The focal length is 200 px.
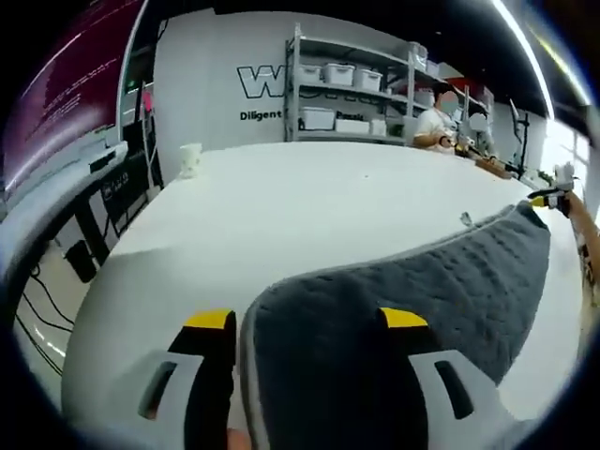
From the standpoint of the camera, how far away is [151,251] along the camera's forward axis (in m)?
0.193

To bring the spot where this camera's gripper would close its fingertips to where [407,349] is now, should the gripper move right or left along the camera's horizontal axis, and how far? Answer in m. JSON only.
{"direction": "right", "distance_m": 0.050}

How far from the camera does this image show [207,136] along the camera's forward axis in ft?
6.781

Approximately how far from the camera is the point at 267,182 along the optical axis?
1.288ft

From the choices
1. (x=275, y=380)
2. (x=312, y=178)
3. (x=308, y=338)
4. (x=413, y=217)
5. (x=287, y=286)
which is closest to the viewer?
(x=275, y=380)

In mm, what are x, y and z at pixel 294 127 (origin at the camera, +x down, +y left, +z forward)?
(-1005, 98, 1868)

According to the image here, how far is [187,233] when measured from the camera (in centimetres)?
22.9

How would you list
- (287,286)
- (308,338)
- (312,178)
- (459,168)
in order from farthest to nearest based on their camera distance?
(459,168) → (312,178) → (287,286) → (308,338)

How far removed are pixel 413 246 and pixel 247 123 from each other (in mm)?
2539

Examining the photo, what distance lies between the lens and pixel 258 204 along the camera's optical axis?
11.95 inches

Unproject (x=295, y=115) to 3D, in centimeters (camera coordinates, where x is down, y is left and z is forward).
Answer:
(-110.3, 8.7, 179.7)

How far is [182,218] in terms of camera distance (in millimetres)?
265

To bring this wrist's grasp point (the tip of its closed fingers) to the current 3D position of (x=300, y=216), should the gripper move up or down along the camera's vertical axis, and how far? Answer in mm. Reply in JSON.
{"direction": "up", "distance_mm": 63}

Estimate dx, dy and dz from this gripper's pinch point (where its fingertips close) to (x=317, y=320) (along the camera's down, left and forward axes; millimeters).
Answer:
(15, -11, 1)

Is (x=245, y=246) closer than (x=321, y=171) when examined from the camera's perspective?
Yes

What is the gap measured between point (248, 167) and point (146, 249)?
36.5cm

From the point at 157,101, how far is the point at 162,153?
2.240 ft

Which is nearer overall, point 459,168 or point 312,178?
point 312,178

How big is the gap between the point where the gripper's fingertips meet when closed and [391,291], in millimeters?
77

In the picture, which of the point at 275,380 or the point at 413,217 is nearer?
the point at 275,380

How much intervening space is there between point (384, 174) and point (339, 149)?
0.339 m

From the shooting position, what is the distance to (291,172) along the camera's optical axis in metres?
0.448

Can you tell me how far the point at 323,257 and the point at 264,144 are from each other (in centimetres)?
78.5

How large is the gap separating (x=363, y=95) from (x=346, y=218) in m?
2.860

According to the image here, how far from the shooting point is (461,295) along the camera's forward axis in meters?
0.131

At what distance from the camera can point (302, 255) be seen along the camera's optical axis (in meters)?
0.202

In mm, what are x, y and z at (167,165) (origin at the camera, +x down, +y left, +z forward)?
(-746, 1719, 1982)
